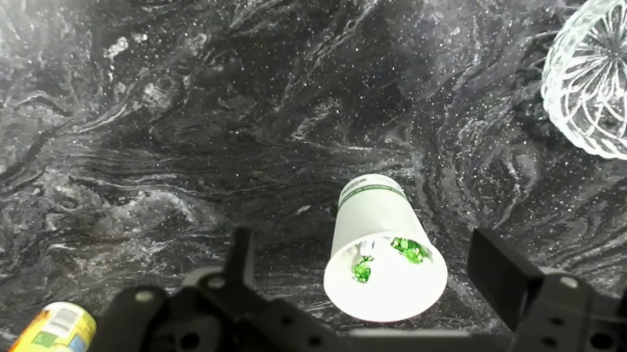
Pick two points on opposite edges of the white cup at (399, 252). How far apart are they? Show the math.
Actual size ≈ 8.6 cm
Endpoints: (332, 239), (444, 261)
Apparent size = √((444 - 332)² + (261 - 239)²) = 114 px
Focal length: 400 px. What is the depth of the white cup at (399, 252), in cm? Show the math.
Depth = focal length · actual size / apparent size = 400 · 8.6 / 114 = 30.2 cm
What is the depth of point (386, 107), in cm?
34.4
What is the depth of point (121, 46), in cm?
33.3
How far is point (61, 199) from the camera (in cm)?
42.7
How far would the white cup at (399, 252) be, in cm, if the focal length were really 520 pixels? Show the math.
Depth = focal length · actual size / apparent size = 520 · 8.6 / 114 = 39.2 cm
